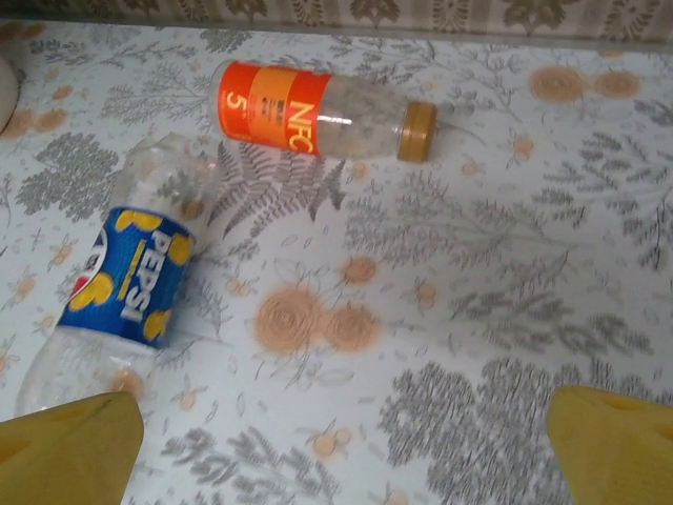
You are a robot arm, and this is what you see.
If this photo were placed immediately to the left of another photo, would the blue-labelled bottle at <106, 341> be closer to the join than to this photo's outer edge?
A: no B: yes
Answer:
A
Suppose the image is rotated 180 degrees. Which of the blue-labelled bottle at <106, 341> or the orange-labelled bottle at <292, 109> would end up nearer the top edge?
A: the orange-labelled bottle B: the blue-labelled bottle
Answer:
B
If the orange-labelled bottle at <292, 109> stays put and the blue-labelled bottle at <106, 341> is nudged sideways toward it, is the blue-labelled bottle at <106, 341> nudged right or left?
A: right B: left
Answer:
A
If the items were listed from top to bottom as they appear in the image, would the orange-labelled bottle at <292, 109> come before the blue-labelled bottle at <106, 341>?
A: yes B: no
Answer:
A
